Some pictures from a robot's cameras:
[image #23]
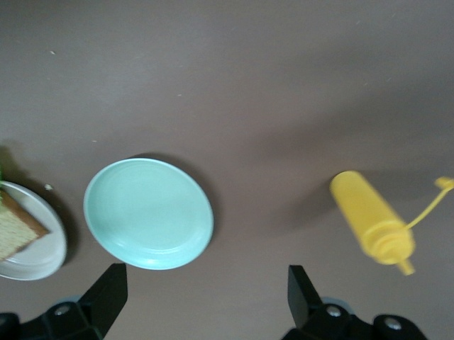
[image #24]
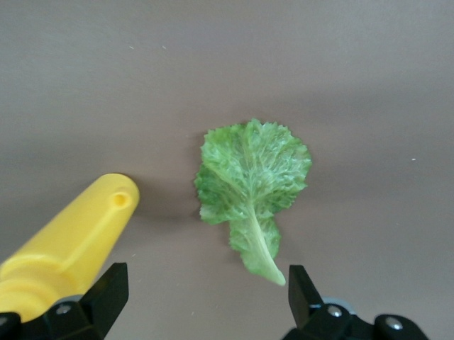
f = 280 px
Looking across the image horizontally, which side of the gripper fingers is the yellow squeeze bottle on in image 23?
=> right
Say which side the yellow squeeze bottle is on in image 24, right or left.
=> left
